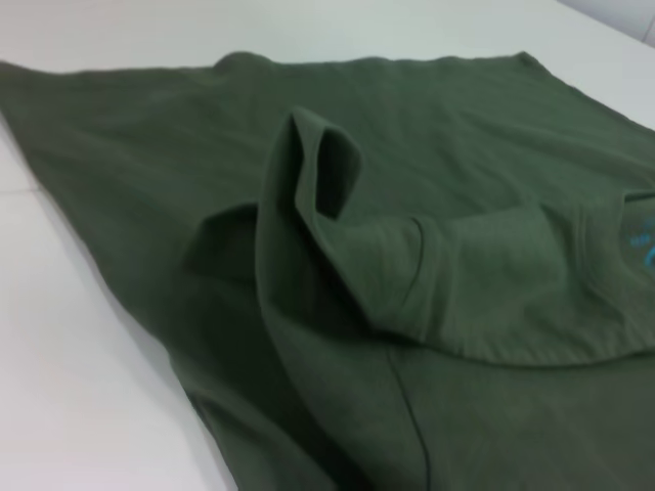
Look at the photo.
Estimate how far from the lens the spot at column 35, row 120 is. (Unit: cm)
about 36 cm

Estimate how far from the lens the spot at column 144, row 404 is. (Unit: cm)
about 22 cm

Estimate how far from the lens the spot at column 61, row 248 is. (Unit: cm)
about 28 cm

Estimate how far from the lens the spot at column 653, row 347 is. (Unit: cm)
about 31 cm

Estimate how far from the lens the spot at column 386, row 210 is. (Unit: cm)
about 36 cm

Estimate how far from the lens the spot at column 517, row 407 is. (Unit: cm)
about 25 cm

